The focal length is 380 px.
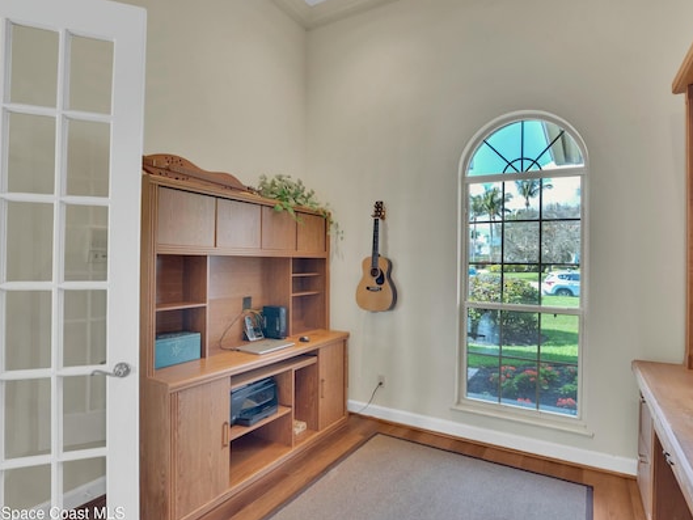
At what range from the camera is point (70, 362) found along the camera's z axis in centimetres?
169

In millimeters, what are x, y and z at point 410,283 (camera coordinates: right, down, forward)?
(534, 193, 3060)

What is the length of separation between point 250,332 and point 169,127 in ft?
4.99

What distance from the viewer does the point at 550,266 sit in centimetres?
259

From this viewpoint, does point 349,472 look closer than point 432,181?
Yes

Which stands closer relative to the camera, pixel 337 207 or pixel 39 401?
pixel 39 401

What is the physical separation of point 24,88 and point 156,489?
6.24 feet

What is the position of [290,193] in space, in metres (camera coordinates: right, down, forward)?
(-0.44, -0.54, 3.05)

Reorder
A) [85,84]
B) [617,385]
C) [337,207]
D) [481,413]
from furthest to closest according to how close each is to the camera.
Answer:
[337,207], [481,413], [617,385], [85,84]

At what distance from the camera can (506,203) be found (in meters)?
2.76

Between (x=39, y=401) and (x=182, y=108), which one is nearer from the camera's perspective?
(x=39, y=401)

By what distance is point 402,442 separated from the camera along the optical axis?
282cm

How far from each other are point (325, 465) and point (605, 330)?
204 cm

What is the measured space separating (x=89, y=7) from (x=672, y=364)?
3.35m

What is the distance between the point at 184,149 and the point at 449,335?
236 cm

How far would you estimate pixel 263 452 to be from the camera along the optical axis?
2.60 metres

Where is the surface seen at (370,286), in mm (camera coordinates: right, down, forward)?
(206, 219, 3150)

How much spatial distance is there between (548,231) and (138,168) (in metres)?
2.52

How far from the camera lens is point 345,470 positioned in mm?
2449

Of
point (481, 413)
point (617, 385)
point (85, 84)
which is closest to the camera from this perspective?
point (85, 84)

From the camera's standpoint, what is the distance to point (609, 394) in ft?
7.67

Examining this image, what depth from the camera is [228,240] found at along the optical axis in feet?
8.05

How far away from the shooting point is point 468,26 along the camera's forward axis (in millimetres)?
2821
